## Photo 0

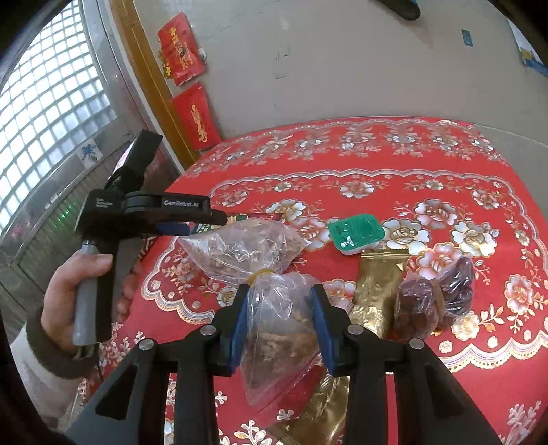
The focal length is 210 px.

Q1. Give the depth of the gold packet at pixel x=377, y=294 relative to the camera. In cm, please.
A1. roughly 14 cm

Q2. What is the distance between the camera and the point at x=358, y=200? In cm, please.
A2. roughly 26 cm

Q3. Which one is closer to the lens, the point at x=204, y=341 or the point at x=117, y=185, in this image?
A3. the point at x=204, y=341

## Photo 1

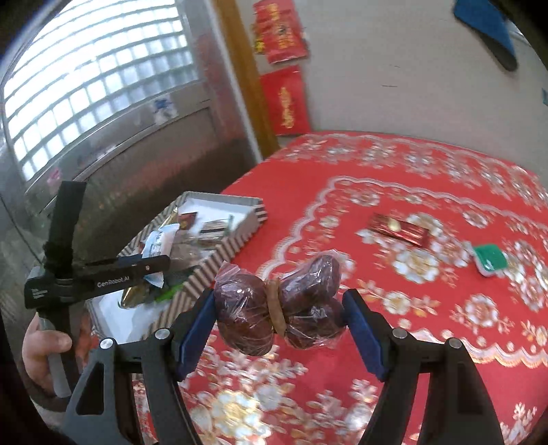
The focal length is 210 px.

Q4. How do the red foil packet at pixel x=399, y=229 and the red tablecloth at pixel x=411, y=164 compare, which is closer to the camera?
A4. the red foil packet

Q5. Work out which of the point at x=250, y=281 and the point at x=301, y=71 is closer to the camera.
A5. the point at x=250, y=281

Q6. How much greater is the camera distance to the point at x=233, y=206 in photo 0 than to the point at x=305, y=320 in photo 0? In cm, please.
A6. roughly 23 cm

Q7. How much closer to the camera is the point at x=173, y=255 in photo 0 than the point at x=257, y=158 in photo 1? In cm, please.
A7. 51 cm

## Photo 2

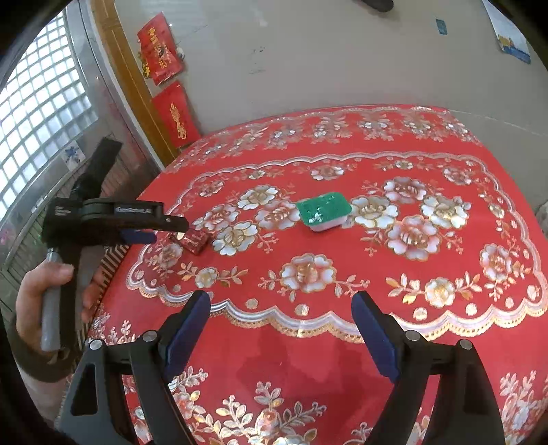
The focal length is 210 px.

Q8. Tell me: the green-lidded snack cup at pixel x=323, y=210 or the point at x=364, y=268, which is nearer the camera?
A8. the point at x=364, y=268

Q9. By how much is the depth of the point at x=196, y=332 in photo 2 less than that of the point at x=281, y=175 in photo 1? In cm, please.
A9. 37 cm

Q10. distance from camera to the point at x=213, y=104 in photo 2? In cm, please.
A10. roughly 60 cm

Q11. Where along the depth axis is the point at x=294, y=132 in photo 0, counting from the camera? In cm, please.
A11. roughly 52 cm

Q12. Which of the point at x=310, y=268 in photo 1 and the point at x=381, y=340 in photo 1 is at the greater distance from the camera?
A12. the point at x=310, y=268 in photo 1

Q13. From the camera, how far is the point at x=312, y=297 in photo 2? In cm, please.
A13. roughly 18 cm

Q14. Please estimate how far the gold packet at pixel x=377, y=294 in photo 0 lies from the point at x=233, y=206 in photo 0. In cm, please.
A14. roughly 26 cm

